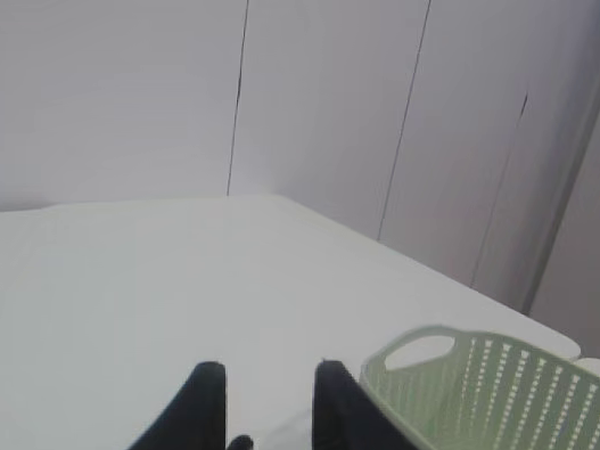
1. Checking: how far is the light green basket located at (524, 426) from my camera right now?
0.387 m
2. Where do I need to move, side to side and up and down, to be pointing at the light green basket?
right by 0.177 m and down by 0.176 m
